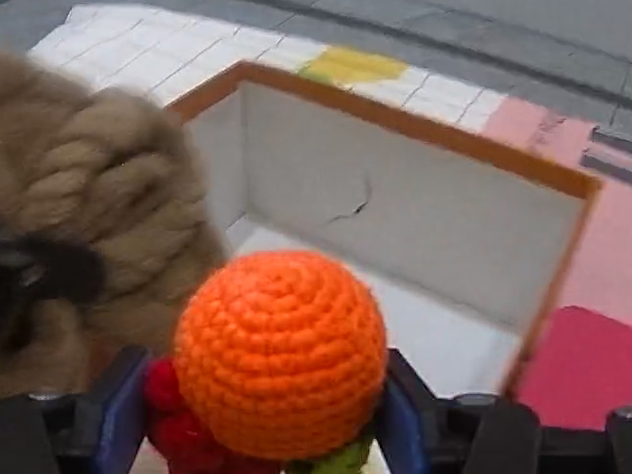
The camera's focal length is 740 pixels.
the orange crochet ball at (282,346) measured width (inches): 1.4
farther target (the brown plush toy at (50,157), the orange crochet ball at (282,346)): brown plush toy
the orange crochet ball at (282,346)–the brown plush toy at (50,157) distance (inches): 5.3
